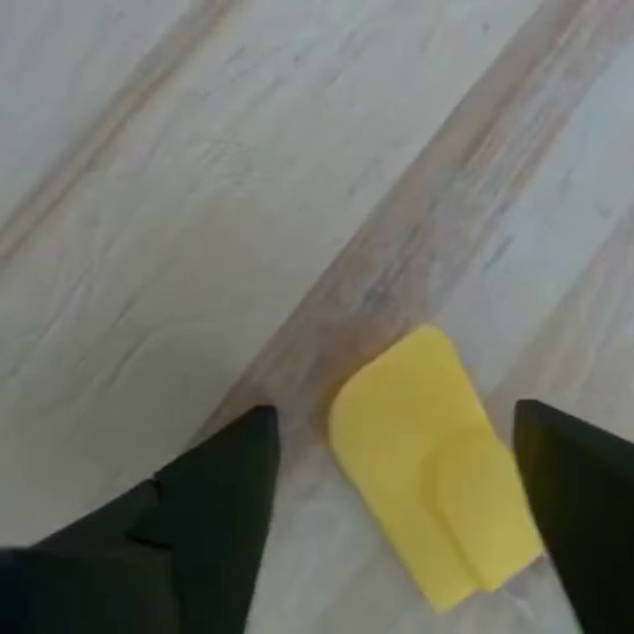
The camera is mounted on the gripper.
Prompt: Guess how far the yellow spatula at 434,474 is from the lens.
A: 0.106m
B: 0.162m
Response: A

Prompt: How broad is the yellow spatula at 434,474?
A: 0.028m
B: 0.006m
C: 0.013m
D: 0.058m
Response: A

